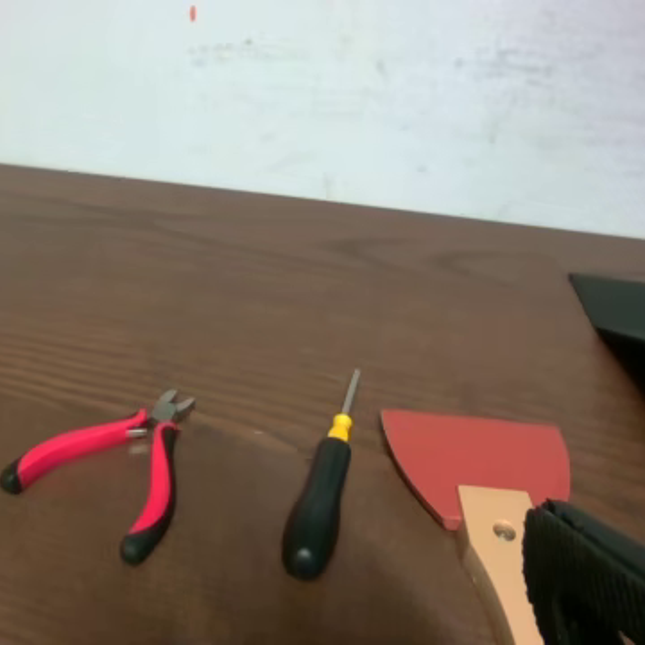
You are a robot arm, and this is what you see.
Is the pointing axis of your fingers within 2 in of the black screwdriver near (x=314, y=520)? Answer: nope
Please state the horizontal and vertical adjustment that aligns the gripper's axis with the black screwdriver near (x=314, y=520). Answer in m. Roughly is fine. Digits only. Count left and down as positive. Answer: (-0.03, 0.12)
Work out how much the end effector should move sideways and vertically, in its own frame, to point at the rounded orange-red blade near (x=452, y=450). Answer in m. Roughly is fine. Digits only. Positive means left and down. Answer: (-0.11, 0.12)
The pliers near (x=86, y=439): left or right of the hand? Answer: left
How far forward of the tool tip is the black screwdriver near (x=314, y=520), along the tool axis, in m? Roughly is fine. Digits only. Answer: 0.13
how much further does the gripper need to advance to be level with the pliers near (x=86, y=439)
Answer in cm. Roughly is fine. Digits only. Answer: 18
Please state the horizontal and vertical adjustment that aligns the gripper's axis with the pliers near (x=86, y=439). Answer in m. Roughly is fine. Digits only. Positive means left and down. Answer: (0.08, 0.12)
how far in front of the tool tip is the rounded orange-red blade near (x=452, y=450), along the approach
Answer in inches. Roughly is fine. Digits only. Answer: 7
